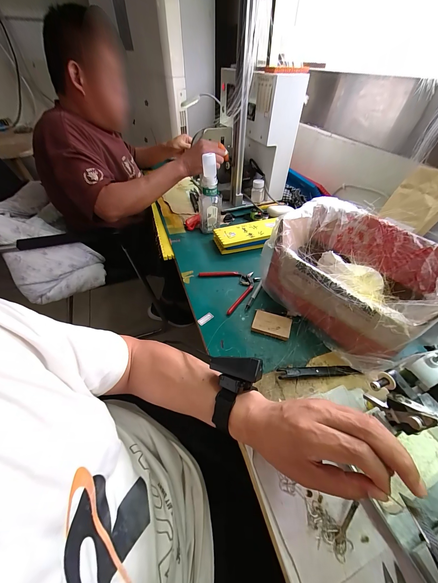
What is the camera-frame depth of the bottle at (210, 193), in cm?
64.1
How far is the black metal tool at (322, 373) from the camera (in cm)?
38.7
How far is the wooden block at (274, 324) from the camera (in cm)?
45.3
